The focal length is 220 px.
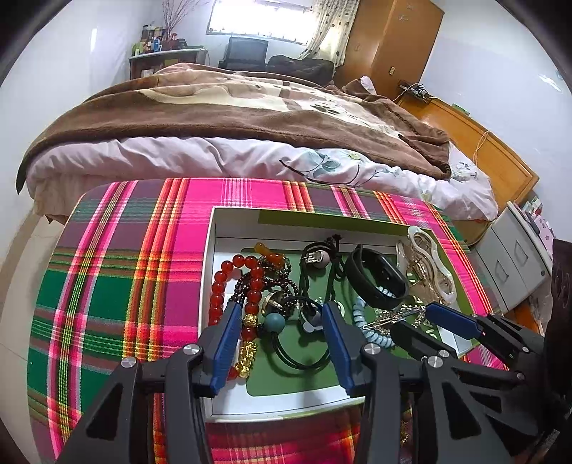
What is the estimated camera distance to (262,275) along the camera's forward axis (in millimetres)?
159

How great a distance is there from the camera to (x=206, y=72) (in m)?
0.727

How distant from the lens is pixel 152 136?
360 millimetres

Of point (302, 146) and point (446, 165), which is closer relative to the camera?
point (302, 146)

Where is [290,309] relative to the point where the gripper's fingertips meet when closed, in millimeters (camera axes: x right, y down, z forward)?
(5, 7, 21)

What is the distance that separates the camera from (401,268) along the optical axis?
196 millimetres

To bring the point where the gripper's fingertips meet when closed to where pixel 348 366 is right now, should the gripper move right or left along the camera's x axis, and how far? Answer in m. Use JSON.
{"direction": "right", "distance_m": 0.025}

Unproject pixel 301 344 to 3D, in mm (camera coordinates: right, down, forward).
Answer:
(13, 66, 143)

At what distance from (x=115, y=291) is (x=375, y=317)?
213 mm

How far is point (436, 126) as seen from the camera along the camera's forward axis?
1223 millimetres

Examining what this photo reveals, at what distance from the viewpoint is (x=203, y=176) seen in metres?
0.389

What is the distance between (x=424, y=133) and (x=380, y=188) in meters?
0.944

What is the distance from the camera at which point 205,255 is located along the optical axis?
13.2cm

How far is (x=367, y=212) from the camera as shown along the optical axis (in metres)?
0.266

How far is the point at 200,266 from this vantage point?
0.165 m

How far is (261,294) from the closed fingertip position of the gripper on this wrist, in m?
0.023

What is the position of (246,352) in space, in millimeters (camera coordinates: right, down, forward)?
(-23, 63, 123)

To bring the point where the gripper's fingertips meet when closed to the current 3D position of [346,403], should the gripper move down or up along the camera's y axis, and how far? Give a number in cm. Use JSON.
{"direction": "down", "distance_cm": 5.0}

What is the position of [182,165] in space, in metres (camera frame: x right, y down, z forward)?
(-0.195, -0.163, 0.369)

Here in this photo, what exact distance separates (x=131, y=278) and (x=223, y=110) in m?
0.562

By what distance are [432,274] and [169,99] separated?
750mm

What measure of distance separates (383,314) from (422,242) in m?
0.096

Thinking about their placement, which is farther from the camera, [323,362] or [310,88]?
[310,88]

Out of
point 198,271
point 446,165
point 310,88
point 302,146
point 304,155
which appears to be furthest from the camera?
point 310,88

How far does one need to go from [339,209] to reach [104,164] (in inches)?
17.56

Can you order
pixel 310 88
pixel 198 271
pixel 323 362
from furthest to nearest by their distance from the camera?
1. pixel 310 88
2. pixel 198 271
3. pixel 323 362

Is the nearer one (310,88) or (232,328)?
(232,328)
